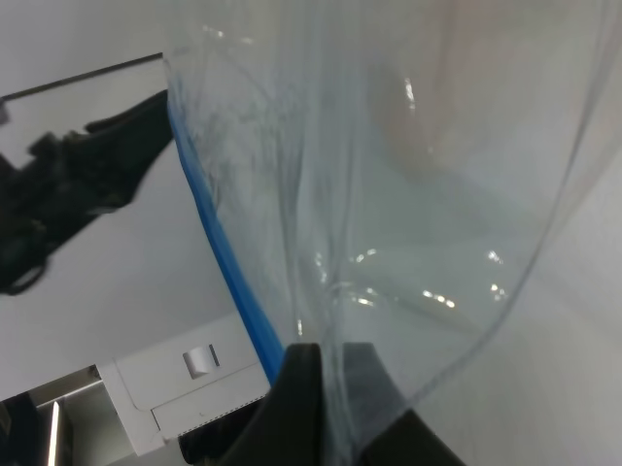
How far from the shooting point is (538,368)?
1.007ft

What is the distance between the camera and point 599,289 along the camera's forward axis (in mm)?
243

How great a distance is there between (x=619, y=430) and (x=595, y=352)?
3.7 cm

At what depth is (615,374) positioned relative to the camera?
253mm

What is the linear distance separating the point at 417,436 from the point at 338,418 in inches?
0.62

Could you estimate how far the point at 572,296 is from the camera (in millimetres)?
262

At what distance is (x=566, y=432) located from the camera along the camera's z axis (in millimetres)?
303

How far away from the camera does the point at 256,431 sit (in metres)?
0.084

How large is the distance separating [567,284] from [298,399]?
0.679ft

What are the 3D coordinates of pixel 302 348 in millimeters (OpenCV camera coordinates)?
(-1, 21, 112)

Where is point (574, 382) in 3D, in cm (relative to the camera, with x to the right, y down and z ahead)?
(12.7, 7.0, 28.2)

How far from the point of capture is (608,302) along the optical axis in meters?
0.240

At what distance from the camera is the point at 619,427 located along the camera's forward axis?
10.31 inches

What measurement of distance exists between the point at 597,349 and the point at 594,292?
0.029 meters

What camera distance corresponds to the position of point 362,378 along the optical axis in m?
0.099

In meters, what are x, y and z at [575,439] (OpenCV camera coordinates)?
(0.134, 0.101, 0.296)

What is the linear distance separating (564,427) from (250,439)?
270 mm
